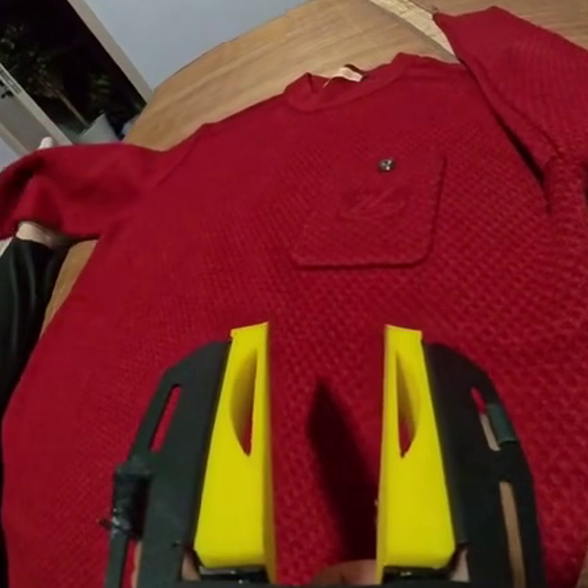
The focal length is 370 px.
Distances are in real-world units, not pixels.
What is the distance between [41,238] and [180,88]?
0.685m

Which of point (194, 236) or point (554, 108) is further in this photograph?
point (194, 236)

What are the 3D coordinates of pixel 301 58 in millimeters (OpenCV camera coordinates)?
(7, -487, 683)

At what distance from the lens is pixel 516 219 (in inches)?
8.76

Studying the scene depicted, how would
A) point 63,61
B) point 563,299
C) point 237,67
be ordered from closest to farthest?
point 563,299, point 237,67, point 63,61

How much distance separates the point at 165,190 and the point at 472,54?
45.9cm

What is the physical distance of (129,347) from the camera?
35.1cm

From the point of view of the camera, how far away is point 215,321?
1.010 feet

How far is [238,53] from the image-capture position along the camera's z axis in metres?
0.994

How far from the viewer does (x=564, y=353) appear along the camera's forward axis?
15.4 cm

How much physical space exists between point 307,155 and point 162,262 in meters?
0.202

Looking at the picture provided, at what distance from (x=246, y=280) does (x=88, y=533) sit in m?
0.262

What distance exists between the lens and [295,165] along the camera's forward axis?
1.303ft

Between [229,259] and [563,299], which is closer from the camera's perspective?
[563,299]

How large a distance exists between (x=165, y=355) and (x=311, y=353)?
0.147 metres

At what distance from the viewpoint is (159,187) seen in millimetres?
551

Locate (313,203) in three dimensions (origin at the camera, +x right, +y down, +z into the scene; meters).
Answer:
(0.018, -0.087, 0.345)

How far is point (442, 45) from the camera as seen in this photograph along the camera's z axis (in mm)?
464

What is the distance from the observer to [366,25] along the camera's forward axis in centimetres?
67.2

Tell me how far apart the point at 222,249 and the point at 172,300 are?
0.071 meters

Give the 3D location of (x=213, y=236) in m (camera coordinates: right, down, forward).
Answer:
(-0.086, -0.063, 0.389)

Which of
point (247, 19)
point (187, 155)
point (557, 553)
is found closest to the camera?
point (557, 553)

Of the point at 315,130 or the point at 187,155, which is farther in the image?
the point at 187,155
